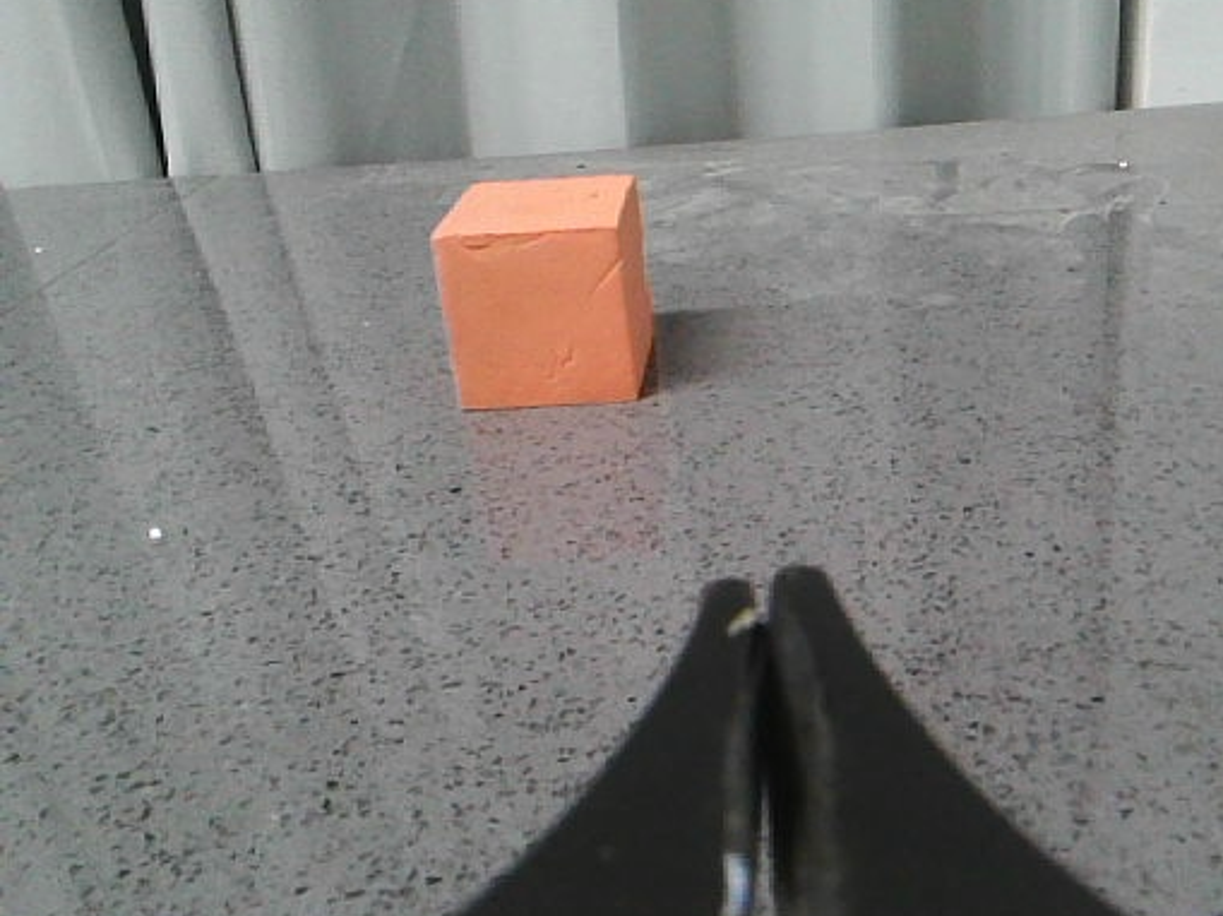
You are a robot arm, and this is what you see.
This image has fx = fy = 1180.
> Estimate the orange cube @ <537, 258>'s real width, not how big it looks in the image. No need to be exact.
Close to 7 centimetres.
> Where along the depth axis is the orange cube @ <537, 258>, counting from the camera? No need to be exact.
About 38 centimetres from the camera.
